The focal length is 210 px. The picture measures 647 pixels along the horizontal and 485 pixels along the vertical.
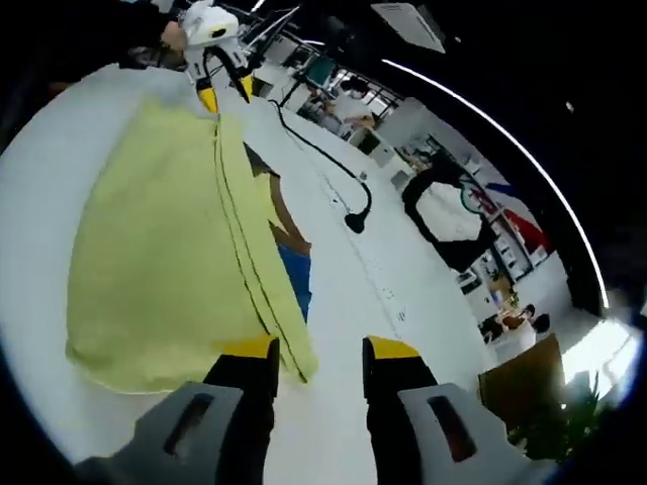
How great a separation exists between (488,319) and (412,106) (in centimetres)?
585.5

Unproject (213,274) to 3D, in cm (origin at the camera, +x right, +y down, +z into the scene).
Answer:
(-8.0, 2.4, 14.4)

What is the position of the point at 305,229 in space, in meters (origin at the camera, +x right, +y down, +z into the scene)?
(-0.019, -0.015, 0.267)

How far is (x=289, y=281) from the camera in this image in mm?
190

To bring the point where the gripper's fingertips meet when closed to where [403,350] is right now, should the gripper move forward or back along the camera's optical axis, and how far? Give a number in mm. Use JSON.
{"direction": "back", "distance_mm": 39}

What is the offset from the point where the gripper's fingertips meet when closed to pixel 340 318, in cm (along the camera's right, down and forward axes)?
(0.9, 2.5, 8.4)

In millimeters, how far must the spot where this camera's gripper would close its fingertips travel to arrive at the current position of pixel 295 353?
49

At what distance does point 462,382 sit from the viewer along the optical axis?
0.301m

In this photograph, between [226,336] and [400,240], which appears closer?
[226,336]

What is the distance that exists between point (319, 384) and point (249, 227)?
0.512 feet

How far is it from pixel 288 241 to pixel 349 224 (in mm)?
150

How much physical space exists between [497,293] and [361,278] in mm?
2580

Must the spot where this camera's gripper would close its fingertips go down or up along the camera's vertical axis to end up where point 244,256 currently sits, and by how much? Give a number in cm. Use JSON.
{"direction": "up", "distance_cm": 4.3}

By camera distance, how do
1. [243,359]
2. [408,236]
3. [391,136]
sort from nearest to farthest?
1. [243,359]
2. [408,236]
3. [391,136]

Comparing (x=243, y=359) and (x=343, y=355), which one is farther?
(x=343, y=355)

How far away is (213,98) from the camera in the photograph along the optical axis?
0.775 feet

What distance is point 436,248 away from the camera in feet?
2.463

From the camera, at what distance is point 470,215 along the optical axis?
0.768 meters

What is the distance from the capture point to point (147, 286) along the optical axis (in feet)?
0.334

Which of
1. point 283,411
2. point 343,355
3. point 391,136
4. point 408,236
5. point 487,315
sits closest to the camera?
point 283,411

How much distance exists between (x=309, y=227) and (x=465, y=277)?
249.3cm

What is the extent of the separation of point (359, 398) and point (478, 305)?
2.567 m

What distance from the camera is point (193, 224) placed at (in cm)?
15.6

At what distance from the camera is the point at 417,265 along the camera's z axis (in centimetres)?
46.8

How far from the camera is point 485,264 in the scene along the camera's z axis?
7.329ft

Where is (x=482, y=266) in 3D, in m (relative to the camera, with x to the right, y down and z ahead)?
(2.151, 0.326, 2.233)
